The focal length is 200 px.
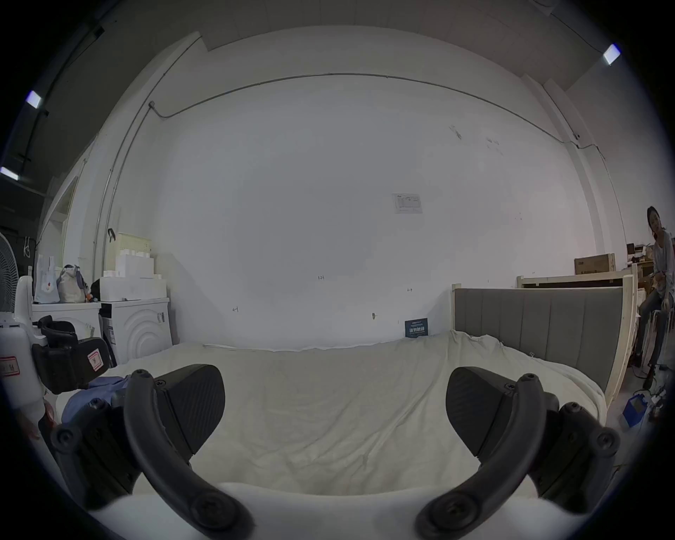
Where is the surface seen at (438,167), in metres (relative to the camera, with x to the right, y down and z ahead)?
(0.871, -0.884, 1.430)

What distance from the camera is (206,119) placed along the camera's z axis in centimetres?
144.6

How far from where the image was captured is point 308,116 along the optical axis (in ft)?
4.74

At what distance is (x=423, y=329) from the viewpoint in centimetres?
131.9

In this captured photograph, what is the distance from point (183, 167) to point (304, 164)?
1.26 metres

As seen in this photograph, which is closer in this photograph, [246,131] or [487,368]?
[487,368]

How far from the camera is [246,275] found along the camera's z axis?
133.2cm

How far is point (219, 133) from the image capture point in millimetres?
1425

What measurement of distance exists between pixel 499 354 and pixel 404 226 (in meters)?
1.04

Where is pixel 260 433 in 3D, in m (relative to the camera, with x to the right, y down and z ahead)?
(-0.209, 0.442, 0.395)

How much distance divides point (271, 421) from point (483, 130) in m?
2.96

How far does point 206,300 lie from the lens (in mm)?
1310

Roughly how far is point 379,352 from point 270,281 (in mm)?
849

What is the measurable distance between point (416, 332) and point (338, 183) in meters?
1.23

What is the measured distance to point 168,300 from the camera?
1.20m

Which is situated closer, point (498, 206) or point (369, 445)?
point (369, 445)

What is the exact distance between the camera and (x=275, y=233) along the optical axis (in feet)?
4.46

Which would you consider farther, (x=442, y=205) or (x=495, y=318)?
(x=442, y=205)

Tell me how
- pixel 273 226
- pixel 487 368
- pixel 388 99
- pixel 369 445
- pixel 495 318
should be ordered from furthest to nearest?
pixel 388 99 > pixel 273 226 > pixel 495 318 > pixel 487 368 > pixel 369 445

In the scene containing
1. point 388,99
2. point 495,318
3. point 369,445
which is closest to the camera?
point 369,445

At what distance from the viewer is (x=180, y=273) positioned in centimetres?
132.2

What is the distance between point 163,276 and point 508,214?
3.24 metres

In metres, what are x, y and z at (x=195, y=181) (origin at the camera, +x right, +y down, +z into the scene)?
(-1.275, -0.801, 1.384)
